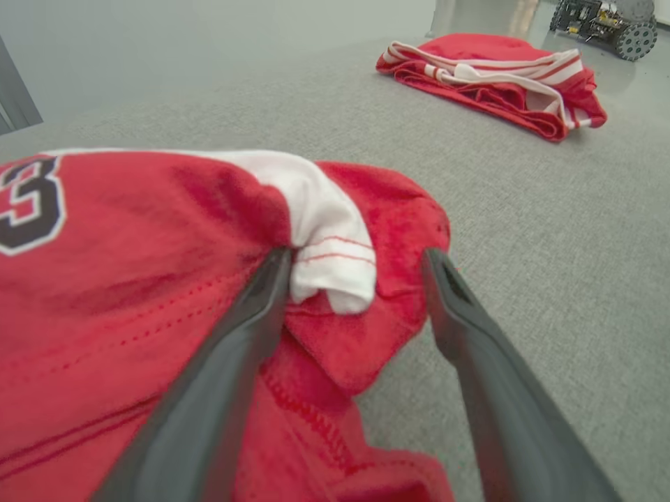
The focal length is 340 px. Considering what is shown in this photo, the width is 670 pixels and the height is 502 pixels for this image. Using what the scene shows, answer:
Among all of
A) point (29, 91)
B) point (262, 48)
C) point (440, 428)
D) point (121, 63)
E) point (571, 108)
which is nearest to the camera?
point (440, 428)

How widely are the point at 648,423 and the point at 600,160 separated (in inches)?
8.07

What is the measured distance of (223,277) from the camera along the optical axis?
0.310 ft

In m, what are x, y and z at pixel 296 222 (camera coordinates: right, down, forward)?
(-0.011, -0.008, 0.097)

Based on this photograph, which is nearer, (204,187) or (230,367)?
(230,367)

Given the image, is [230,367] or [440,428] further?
[440,428]

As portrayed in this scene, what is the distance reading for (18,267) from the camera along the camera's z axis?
0.073m

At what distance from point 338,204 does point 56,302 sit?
0.234ft

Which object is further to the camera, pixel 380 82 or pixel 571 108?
pixel 380 82

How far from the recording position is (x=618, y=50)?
186.3 centimetres

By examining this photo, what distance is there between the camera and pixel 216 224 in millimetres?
94

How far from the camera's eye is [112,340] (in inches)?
3.14

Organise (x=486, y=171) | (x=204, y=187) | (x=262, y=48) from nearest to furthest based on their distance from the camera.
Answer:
(x=204, y=187) < (x=486, y=171) < (x=262, y=48)

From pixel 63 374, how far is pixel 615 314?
0.696 feet

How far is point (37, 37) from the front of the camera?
1.358ft

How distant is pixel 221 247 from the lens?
9.4cm

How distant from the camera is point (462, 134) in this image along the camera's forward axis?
9.96 inches

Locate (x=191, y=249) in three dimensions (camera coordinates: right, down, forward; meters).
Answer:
(-0.037, 0.000, 0.090)

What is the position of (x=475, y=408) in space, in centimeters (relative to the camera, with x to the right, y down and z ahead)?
(2.9, 3.2, 7.0)

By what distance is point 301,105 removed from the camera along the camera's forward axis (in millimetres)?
264

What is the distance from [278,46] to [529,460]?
0.757m

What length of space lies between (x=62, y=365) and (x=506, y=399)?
0.092m

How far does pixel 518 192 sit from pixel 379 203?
0.138m
